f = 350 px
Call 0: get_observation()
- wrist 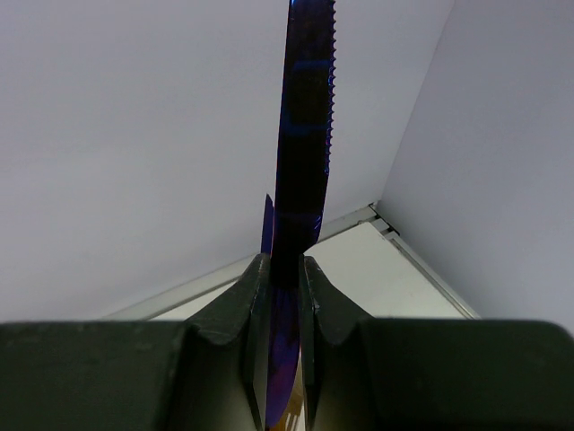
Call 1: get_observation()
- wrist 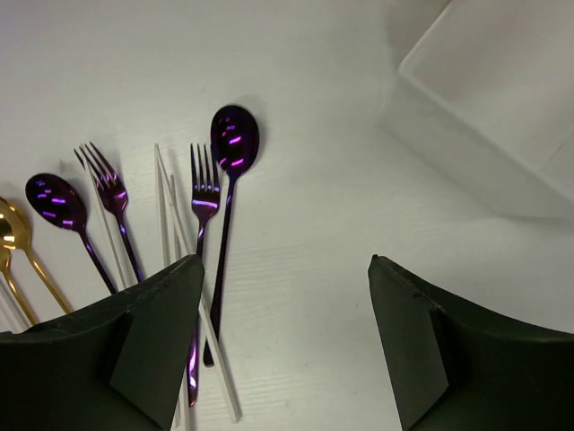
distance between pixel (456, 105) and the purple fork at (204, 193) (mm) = 204
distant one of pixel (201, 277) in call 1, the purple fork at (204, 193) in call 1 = purple fork at (204, 193) in call 1
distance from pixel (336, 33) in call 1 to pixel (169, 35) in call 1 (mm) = 138
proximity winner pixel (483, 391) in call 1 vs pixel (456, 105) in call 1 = pixel (483, 391) in call 1
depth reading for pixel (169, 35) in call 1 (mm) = 291
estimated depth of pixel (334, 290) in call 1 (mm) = 275
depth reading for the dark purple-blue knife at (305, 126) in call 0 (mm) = 127
